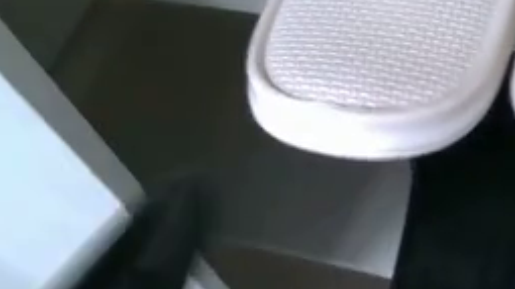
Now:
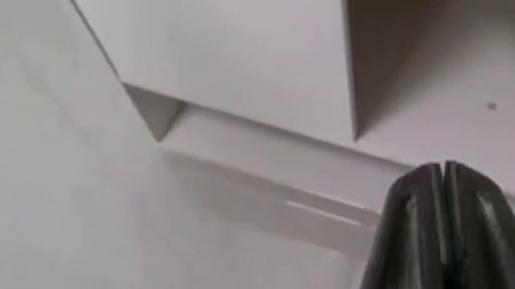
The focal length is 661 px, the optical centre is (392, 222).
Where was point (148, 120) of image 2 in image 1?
out of view
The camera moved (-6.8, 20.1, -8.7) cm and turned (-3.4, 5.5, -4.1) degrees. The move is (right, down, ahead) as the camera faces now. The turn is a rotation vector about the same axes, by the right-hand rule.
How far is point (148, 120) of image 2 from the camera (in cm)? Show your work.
Same point in image 1: out of view, so can't triangulate
Estimated depth ≈ 81.8 cm
